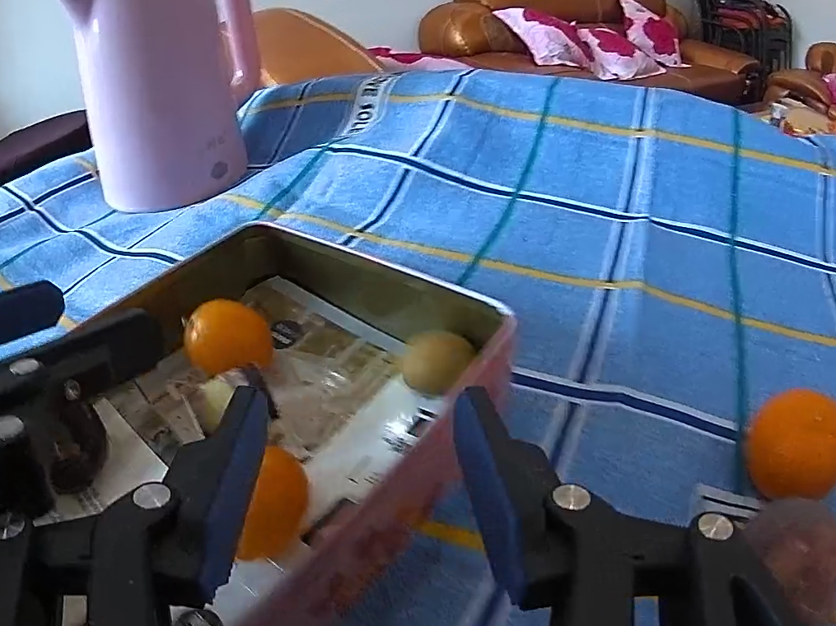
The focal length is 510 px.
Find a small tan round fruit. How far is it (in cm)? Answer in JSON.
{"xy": [435, 360], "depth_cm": 18.8}
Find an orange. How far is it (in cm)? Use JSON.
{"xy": [279, 501], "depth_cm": 14.2}
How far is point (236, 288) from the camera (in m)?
0.262
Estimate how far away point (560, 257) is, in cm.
27.3
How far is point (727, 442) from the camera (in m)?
0.153
